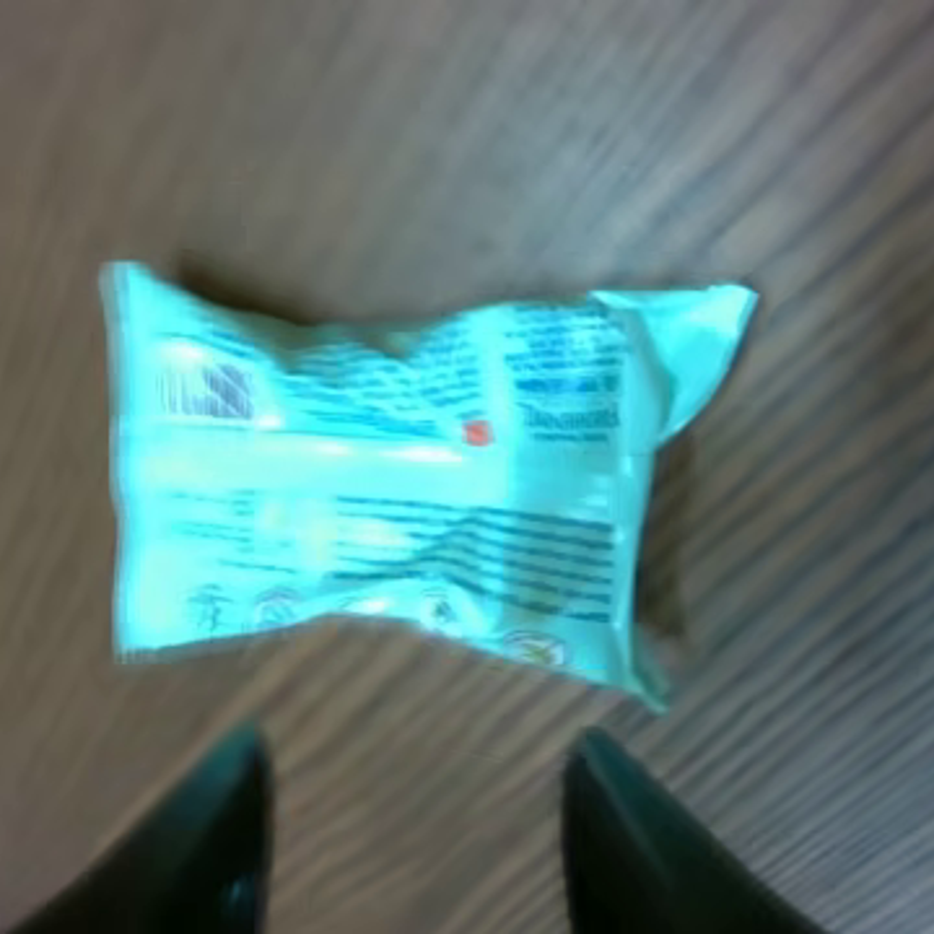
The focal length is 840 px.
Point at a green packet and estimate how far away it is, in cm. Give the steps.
Pixel: (377, 470)
Edges: (113, 474), (647, 492)
Span in pixels = sqrt((647 - 113)^2 + (492 - 474)^2) = 534 px
True span ≈ 11.4 cm
Distance = focal length * true span / span in pixels = 840 * 11.4 / 534 = 17.9 cm
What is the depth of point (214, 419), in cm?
17.4
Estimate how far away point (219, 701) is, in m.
0.226
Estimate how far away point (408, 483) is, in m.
0.170
